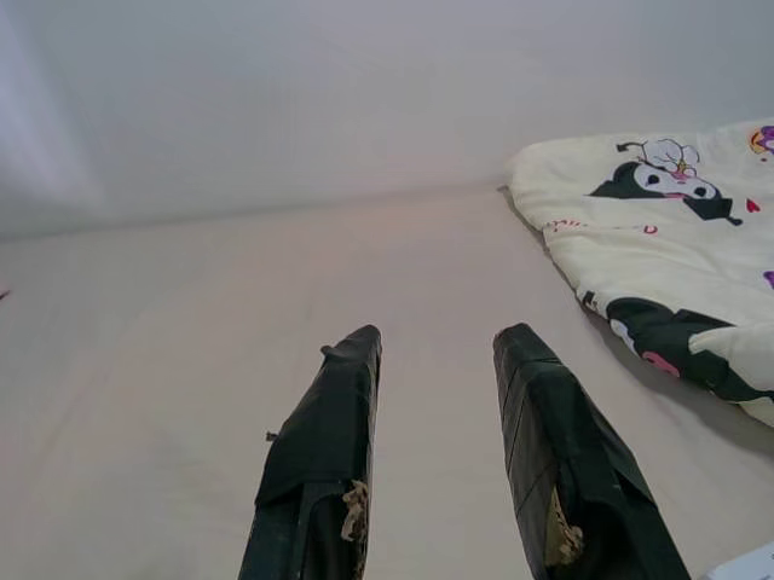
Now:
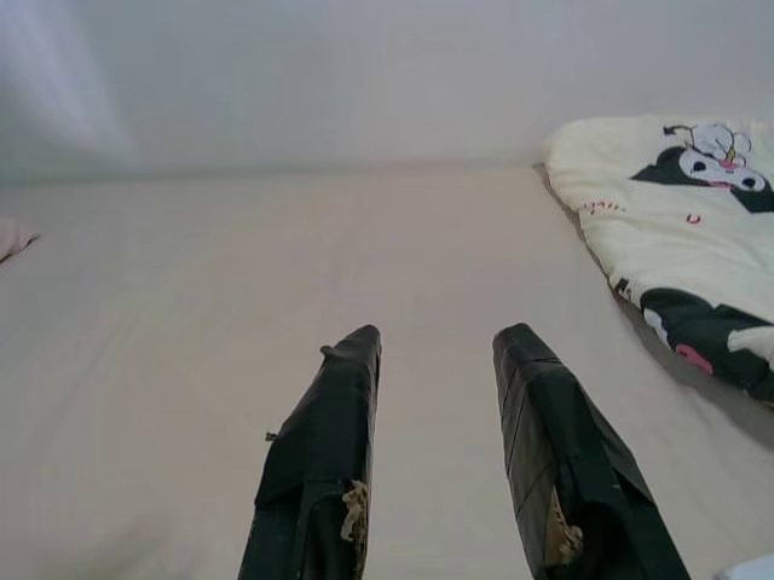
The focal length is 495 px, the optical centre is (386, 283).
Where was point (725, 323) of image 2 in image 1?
[686, 327]
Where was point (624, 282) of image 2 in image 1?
[590, 294]
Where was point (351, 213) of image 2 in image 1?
[323, 246]
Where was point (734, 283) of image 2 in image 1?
[693, 288]
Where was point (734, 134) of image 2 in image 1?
[683, 147]
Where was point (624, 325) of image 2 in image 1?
[593, 336]
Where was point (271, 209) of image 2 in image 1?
[244, 248]
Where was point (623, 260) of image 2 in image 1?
[588, 273]
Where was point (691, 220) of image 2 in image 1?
[648, 231]
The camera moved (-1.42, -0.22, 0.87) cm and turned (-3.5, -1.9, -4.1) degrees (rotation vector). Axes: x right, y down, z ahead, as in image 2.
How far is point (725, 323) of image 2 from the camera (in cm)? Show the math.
Same point in image 1: (686, 327)
Lens distortion: small
With the camera's turn undone = (686, 327) rotated by (3.5, 1.9, 4.1) degrees = (704, 320)
Disparity in x = 704 − 725 = -21 px
Pixels from centre = 704 − 386 = 318 px
Depth = (focal length × move right − pixels from centre × move ahead) ÷ disparity = (495 × (-1.42) − 318 × 0.87) ÷ (-21) = (-702.9 − 276.66) ÷ (-21) = -979.56 ÷ (-21) = 46.6 cm
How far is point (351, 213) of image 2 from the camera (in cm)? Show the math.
Same point in image 1: (323, 246)
Lens distortion: small
With the camera's turn undone = (323, 246) rotated by (3.5, 1.9, 4.1) degrees = (343, 212)
Disparity in x = 343 − 351 = -8 px, too small to triangulate
Estimated depth ≈ 81.8 cm
